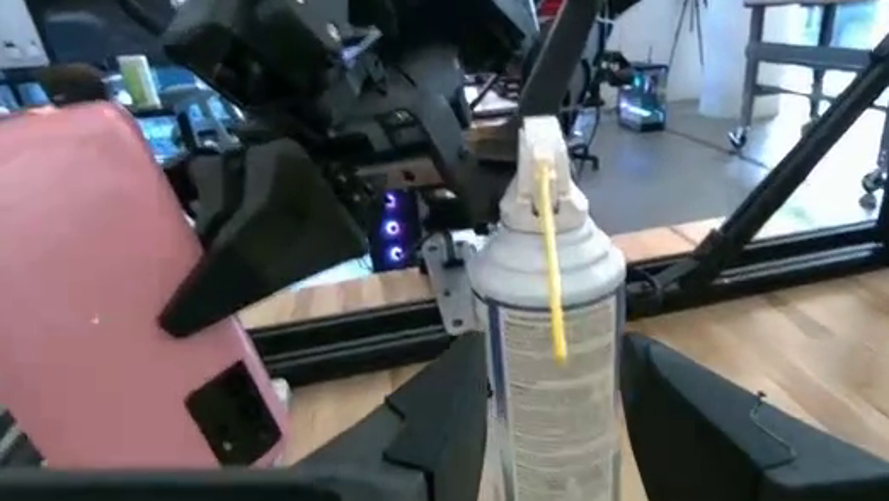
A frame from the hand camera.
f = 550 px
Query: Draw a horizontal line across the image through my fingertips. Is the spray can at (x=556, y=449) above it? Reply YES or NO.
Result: NO
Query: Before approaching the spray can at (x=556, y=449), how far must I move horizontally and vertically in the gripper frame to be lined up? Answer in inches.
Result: right: 0.4 inches and down: 3.9 inches
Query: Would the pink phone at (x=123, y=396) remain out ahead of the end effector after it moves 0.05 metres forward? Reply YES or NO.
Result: YES
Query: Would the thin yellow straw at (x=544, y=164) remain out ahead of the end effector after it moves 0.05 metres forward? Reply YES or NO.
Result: YES
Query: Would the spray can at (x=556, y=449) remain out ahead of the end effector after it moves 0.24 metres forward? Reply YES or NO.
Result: NO
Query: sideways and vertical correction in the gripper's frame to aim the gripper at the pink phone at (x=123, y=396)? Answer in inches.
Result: left: 5.7 inches and down: 2.1 inches
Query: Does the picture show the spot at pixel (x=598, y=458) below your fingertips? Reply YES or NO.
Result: YES
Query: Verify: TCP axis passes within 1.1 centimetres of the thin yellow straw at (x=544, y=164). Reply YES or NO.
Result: NO
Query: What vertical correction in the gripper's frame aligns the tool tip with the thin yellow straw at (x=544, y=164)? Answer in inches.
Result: up: 0.9 inches
